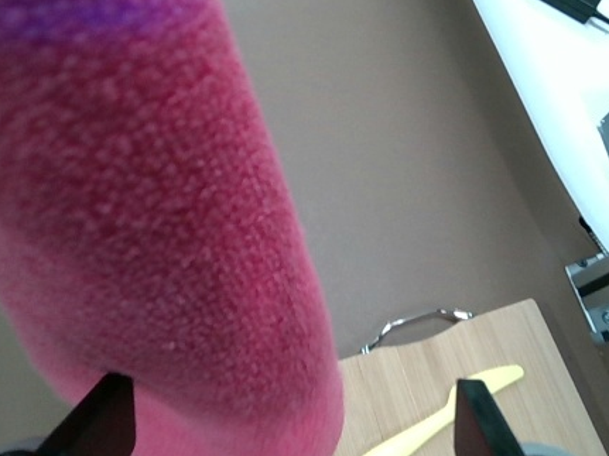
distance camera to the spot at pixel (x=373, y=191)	56.2cm
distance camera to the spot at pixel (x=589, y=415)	49.3cm
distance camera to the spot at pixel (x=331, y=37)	62.9cm
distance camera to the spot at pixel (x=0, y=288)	13.3cm
